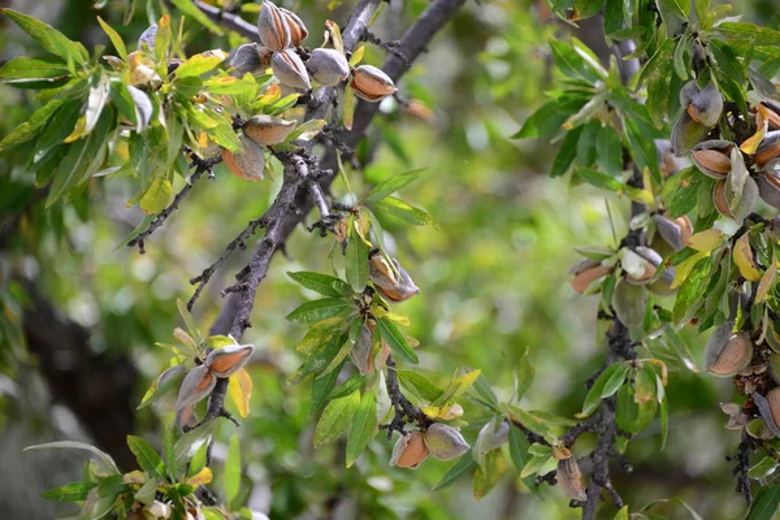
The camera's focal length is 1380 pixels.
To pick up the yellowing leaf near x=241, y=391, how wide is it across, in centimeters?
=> I'd say 2 cm.
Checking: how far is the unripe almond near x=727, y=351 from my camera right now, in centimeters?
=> 98 cm or so.
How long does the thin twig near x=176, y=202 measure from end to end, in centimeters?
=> I make the thin twig near x=176, y=202 about 8 cm.
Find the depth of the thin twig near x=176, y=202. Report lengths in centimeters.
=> About 95 cm.
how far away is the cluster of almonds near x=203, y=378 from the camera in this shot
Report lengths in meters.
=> The cluster of almonds near x=203, y=378 sits about 0.95 m away.
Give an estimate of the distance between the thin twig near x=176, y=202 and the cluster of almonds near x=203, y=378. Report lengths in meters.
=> The distance is about 0.12 m.
